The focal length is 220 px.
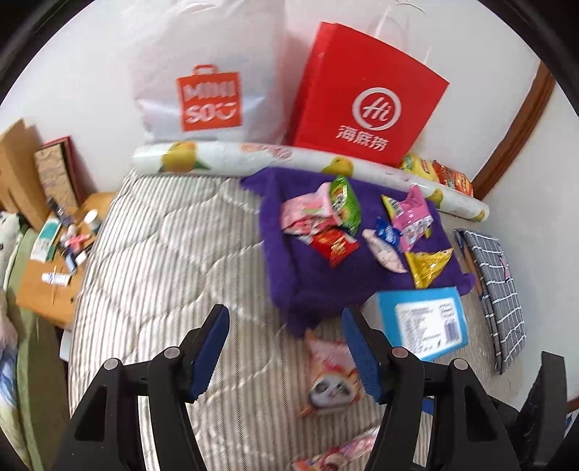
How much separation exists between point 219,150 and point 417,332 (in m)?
0.342

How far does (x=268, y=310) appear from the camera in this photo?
24.1 centimetres

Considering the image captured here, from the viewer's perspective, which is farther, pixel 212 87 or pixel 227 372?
pixel 212 87

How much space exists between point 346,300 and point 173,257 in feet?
0.679

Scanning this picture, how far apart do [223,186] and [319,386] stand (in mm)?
297

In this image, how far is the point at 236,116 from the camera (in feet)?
0.872

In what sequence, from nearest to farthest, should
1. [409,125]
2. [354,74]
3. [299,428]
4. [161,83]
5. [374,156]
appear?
[299,428] < [161,83] < [354,74] < [409,125] < [374,156]

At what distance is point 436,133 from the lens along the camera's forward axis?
42.8cm

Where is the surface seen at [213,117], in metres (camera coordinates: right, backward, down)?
(-0.102, -0.261, -0.189)

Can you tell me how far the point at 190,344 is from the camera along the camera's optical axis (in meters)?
0.079

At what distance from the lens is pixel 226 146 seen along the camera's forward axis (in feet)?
0.946

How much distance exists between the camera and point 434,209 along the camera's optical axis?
372mm

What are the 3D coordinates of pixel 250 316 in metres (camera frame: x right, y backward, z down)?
(-0.038, -0.232, 0.070)

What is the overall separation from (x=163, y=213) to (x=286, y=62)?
0.341 metres

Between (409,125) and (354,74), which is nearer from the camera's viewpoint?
(354,74)

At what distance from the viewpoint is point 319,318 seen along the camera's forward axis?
22.9 centimetres

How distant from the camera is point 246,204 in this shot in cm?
31.5

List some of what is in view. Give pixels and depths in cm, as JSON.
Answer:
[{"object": "striped bed", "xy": [163, 254], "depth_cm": 24.5}]
